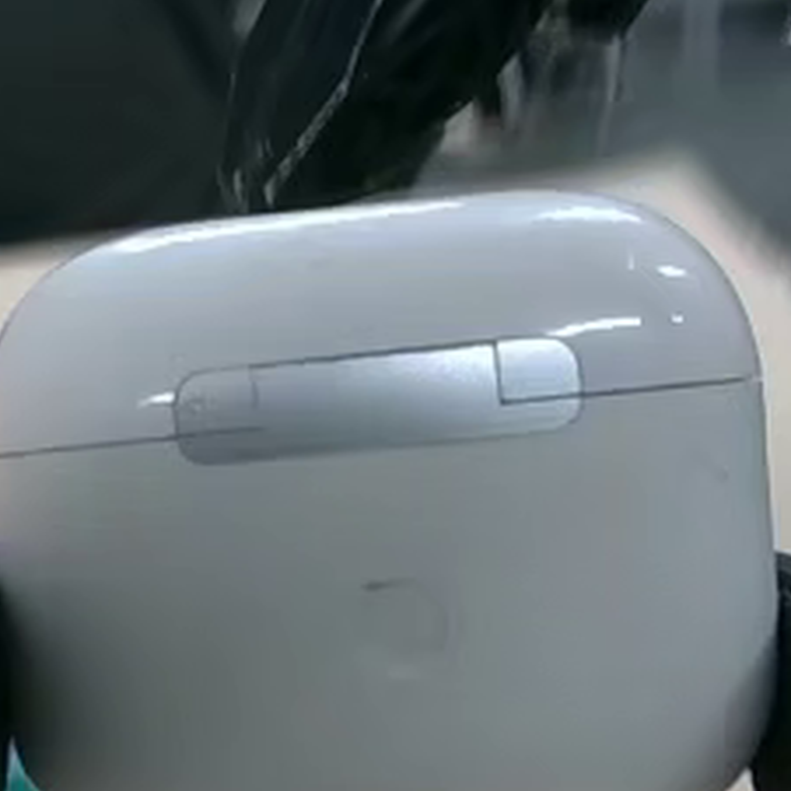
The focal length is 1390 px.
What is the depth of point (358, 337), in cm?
8.9
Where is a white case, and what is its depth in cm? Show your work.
Position in the image: (383, 530)
Edge pixels: (0, 579), (769, 502)
Apparent size = √((769 - 0)² + (579 - 502)²) = 773 px
True size ≈ 5.1 cm
Depth = focal length · true size / apparent size = 1390 · 5.1 / 773 = 9.2 cm
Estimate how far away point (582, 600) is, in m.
0.09
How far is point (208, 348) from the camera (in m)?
0.09
